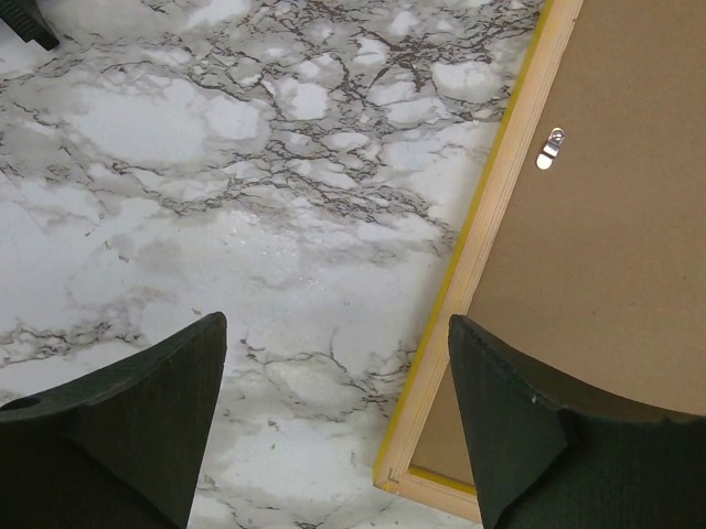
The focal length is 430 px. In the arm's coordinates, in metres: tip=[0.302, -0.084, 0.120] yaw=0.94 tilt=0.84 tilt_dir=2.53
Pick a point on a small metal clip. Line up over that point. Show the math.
Small metal clip: at (549, 151)
Going straight down, the gripper lands at: (349, 295)
Offset right in the image ≈ 0.111 m
Offset up in the image ≈ 0.080 m
Image right, in the arm's axes = (cos(yaw), sin(yaw)) = (cos(0.94), sin(0.94)) = (0.590, 0.808)
Image up, in the arm's axes = (-sin(yaw), cos(yaw)) = (-0.808, 0.590)
Move = offset right · image right + offset up · image up = 0.111 · (0.590, 0.808) + 0.080 · (-0.808, 0.590) = (0.001, 0.137) m
Goal = tip + move = (0.302, -0.084) + (0.001, 0.137) = (0.303, 0.053) m
Distance to move = √(0.001² + 0.137²) = 0.137 m
Lined up to begin with (within 0.02 m)? 0.137 ≥ 0.02, so no
